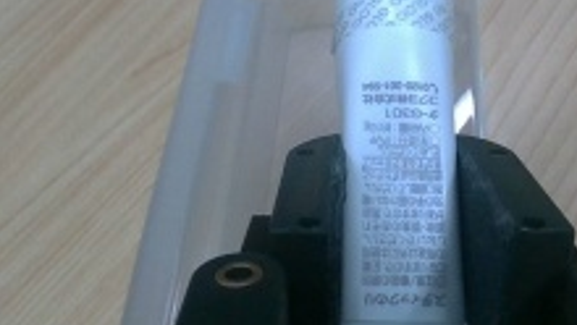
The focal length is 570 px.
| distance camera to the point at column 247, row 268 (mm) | 76 |
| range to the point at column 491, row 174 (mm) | 88 |
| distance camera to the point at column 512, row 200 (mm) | 79 |
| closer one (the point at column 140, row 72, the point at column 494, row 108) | point at column 494, row 108 |
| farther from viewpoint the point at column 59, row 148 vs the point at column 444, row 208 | point at column 59, row 148 |
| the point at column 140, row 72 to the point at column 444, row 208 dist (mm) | 164 |
